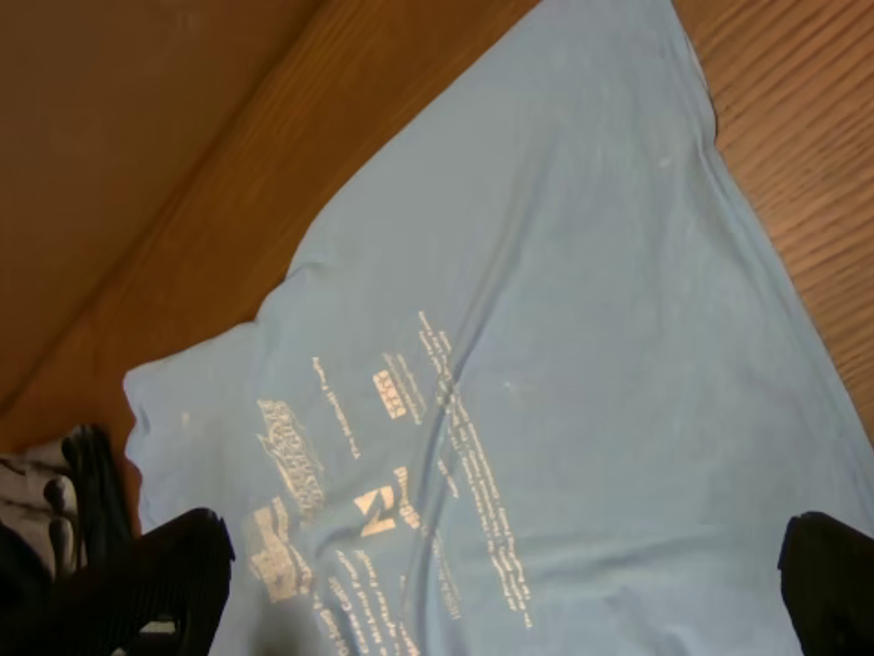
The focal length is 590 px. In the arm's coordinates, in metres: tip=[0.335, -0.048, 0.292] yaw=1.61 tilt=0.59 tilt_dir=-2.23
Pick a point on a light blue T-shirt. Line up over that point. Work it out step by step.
Light blue T-shirt: pixel (516, 427)
Going straight down, the gripper lands at: (730, 358)
Error right in the image ≈ -0.147 m
Error up in the image ≈ -0.060 m
Image right, in the arm's axes = (cos(yaw), sin(yaw)) = (cos(1.61), sin(1.61)) = (-0.039, 0.999)
Image up, in the arm's axes = (-sin(yaw), cos(yaw)) = (-0.999, -0.039)
Move = error right × image right + error up × image up = -0.147 × (-0.039, 0.999) + (-0.060) × (-0.999, -0.039) = (0.066, -0.145) m
Goal = tip + move = (0.335, -0.048) + (0.066, -0.145) = (0.401, -0.193) m
Distance to move = √(0.066² + (-0.145)²) = 0.159 m
Lined up before moving (within 0.02 m)? 0.159 ≥ 0.02, so no
